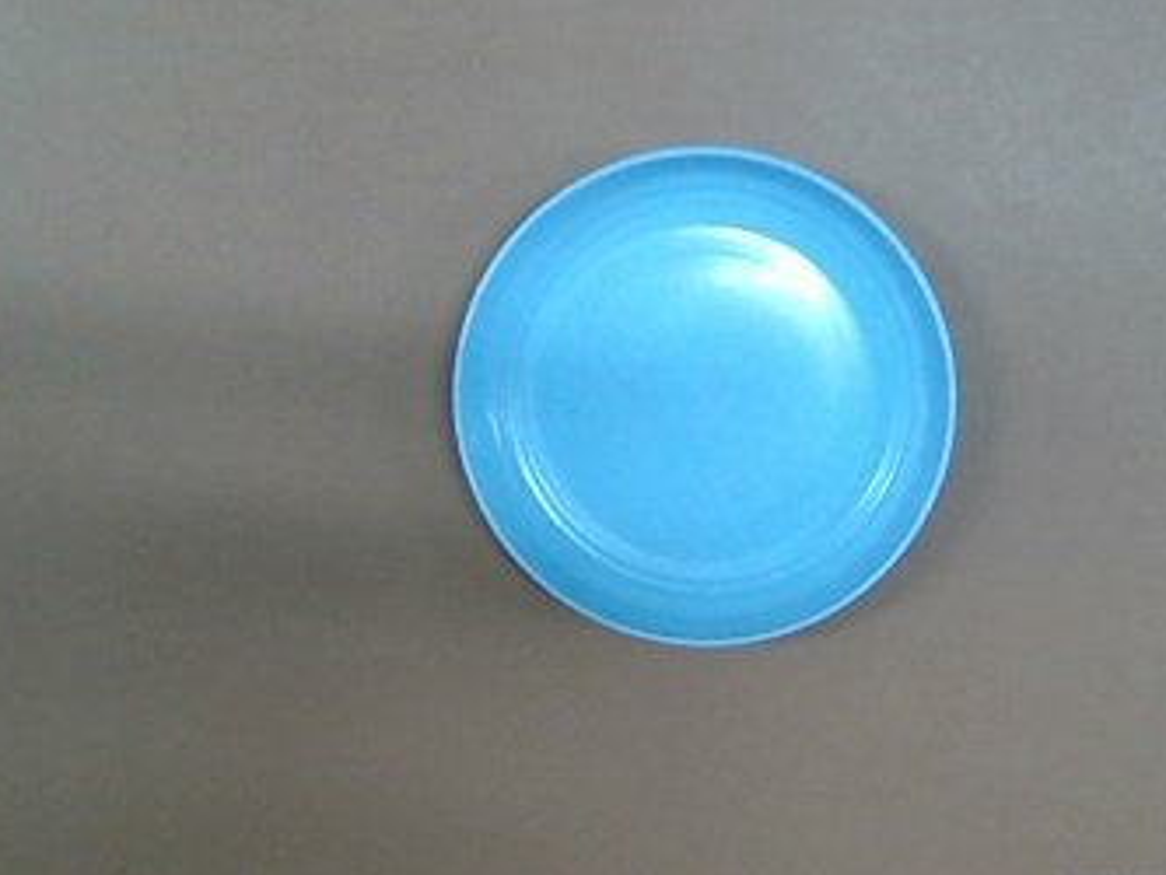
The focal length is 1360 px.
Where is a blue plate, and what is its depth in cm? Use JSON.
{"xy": [705, 397], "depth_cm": 55.0}
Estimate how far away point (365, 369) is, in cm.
55.5
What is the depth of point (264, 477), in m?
0.563
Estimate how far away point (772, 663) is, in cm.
56.8
